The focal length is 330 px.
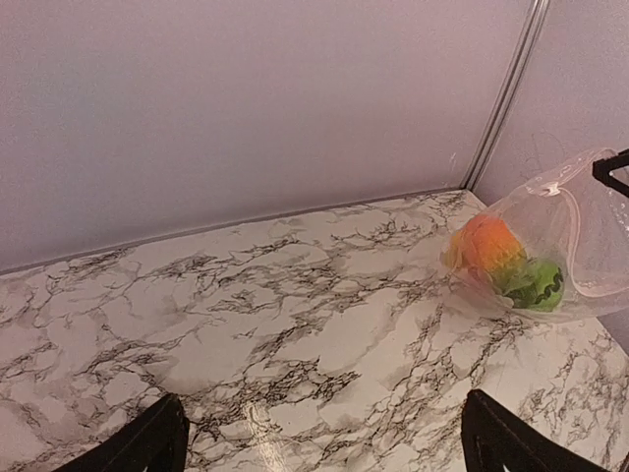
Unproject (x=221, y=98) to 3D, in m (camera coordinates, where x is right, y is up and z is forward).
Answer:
(-0.143, 0.207, 0.435)

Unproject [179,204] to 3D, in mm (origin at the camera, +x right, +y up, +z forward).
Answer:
(-233, 63, 511)

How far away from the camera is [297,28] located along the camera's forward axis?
412 millimetres

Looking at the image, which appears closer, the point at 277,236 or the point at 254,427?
the point at 254,427

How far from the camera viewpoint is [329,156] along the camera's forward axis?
0.60 metres

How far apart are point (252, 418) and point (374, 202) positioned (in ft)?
1.63

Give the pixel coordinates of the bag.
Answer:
[590,231]

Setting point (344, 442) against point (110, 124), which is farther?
point (110, 124)

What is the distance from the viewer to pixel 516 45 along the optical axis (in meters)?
0.60

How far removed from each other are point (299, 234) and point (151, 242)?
0.827 feet

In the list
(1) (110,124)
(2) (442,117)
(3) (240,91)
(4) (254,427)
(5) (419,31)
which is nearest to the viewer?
(4) (254,427)

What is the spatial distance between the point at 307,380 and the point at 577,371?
18.71 inches

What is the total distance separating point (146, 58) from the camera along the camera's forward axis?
34.6 centimetres

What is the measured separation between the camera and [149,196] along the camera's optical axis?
47.5 cm

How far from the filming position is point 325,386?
37.5cm

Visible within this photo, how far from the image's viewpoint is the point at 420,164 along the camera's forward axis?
2.368 ft

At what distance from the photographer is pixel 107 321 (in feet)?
1.24

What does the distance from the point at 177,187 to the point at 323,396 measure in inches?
14.90
